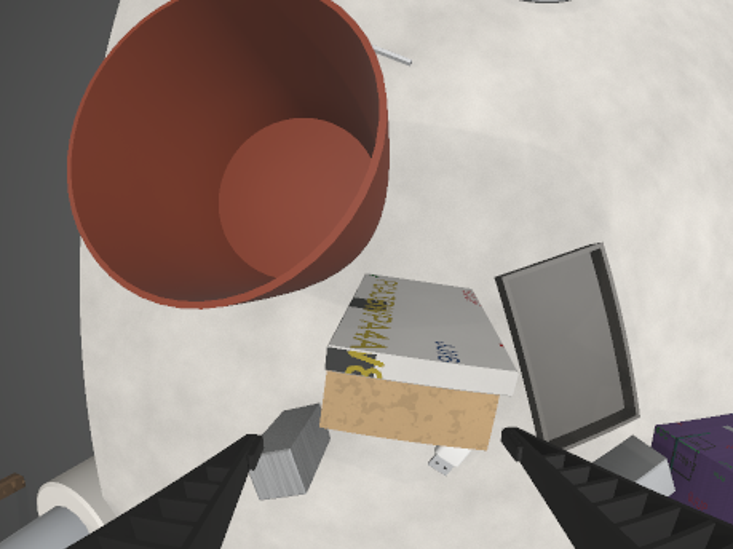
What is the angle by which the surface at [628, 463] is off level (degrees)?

~90°.

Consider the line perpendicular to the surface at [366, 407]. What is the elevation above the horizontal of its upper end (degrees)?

~90°.

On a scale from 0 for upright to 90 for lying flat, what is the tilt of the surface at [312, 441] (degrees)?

~0°.

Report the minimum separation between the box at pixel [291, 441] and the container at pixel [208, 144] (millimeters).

~67 mm.

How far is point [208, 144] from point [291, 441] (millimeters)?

~164 mm.

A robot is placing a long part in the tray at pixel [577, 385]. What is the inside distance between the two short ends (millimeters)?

~106 mm.

